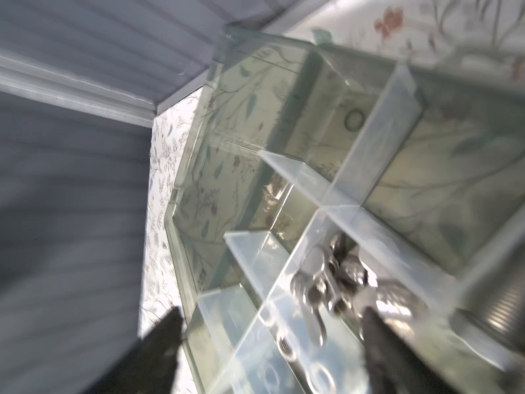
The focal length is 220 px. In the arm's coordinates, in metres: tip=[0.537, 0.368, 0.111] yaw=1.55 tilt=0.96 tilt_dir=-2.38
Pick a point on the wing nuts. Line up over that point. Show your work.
Wing nuts: at (323, 283)
Going straight down, the gripper lands at: (338, 290)
Offset right in the image ≈ -0.008 m
Offset up in the image ≈ 0.003 m
Image right, in the arm's axes = (cos(yaw), sin(yaw)) = (cos(1.55), sin(1.55)) = (0.021, 1.000)
Image up, in the arm's axes = (-sin(yaw), cos(yaw)) = (-1.000, 0.021)
Move = offset right × image right + offset up × image up = -0.008 × (0.021, 1.000) + 0.003 × (-1.000, 0.021) = (-0.003, -0.008) m
Target = tip + move = (0.537, 0.368) + (-0.003, -0.008) = (0.534, 0.360) m
Distance to move = √((-0.003)² + (-0.008)²) = 0.009 m
Already lined up (within 0.02 m)? 0.009 < 0.02, so yes
